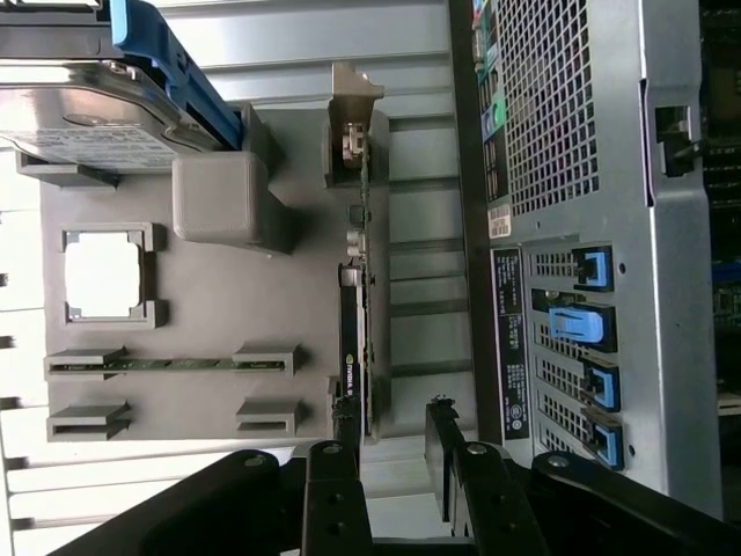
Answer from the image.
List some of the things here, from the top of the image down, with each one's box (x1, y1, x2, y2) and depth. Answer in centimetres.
silver computer case: [490, 0, 721, 515], 15.6 cm
hard drive: [0, 60, 221, 174], 17.1 cm

